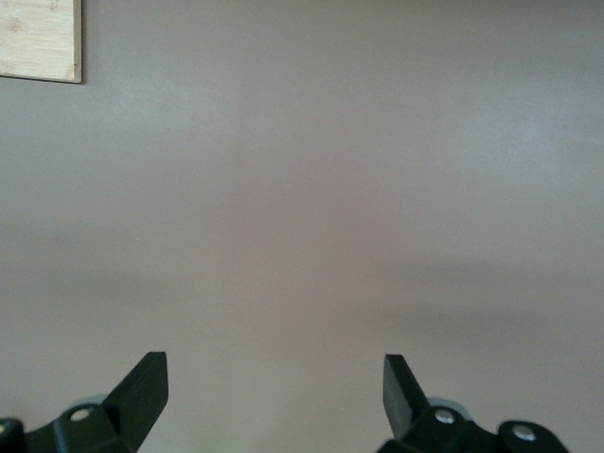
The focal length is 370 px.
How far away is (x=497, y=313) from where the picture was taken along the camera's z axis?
0.567 meters

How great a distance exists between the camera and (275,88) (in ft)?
1.717

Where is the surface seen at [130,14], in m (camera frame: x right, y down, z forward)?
(-0.240, -0.297, 0.513)

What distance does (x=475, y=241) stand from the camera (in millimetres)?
551

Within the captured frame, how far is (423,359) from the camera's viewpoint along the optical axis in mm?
583

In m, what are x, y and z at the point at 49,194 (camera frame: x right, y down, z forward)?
(-0.384, -0.048, 0.557)

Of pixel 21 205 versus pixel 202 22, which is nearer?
pixel 202 22

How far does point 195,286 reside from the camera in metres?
0.574

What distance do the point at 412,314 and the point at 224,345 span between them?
0.987 feet

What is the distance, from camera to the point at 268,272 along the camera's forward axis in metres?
0.567

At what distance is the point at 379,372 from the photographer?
0.588 metres

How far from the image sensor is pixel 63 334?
1.946ft

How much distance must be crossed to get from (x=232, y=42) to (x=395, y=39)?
22.7cm

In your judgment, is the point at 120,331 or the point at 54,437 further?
the point at 120,331

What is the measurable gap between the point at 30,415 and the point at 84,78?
559 mm

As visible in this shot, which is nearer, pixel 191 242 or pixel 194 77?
pixel 194 77

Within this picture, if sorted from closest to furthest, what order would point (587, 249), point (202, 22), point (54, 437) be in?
1. point (54, 437)
2. point (202, 22)
3. point (587, 249)

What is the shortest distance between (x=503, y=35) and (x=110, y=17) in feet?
1.798

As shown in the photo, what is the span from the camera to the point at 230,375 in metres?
0.597

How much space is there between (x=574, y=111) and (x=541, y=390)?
0.433m

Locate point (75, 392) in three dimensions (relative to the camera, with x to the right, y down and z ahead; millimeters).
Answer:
(-378, 277, 609)

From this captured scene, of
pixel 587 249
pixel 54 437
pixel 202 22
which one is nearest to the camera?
pixel 54 437

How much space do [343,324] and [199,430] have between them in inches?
12.08
